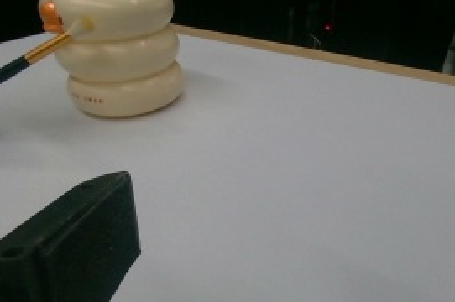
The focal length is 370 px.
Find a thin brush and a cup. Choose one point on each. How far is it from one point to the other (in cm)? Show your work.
Thin brush: pixel (81, 27), depth ≈ 26.4 cm
Cup: pixel (118, 61), depth ≈ 28.2 cm
Difference across the image ≈ 2.7 cm
Depth difference = 28.2 − 26.4 = 1.8 cm
Straight-line distance = √(difference across the image² + depth difference²) = √(2.7² + 1.8²) = 3.2 cm
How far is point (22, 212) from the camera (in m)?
0.217
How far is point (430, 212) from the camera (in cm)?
22.0
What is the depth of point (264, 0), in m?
1.480
